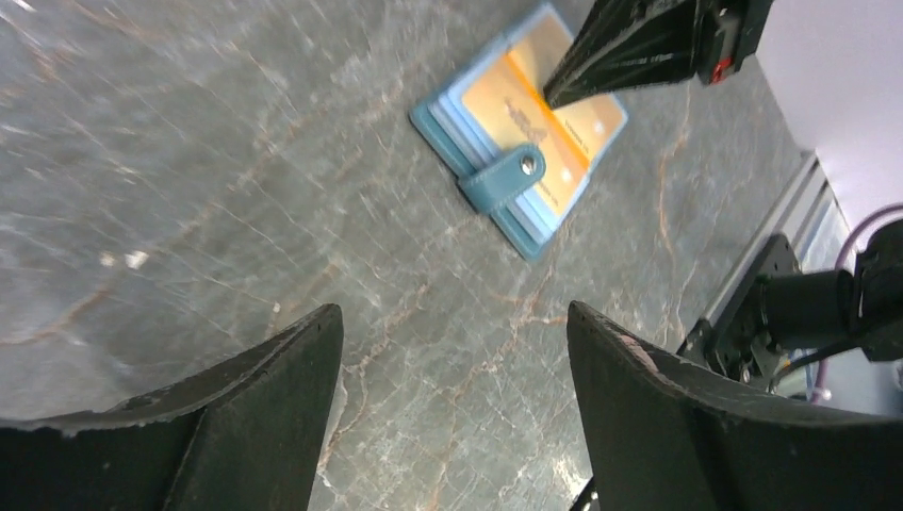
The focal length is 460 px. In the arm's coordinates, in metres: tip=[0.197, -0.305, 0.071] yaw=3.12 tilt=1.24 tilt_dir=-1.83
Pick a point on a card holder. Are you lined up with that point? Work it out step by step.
Card holder: pixel (490, 185)
Where the gripper would land if it went straight down: (374, 334)
Offset right in the image ≈ 0.050 m
Offset up in the image ≈ 0.074 m
Image right, in the arm's axes = (cos(yaw), sin(yaw)) = (cos(3.12), sin(3.12)) = (-1.000, 0.022)
Image up, in the arm's axes = (-sin(yaw), cos(yaw)) = (-0.022, -1.000)
Move = offset right × image right + offset up × image up = 0.050 × (-1.000, 0.022) + 0.074 × (-0.022, -1.000) = (-0.052, -0.073) m
New position = tip + move = (0.197, -0.305) + (-0.052, -0.073) = (0.145, -0.378) m
Distance to move = √((-0.052)² + (-0.073)²) = 0.090 m
Lined up (within 0.02 m)? 0.090 ≥ 0.02, so no
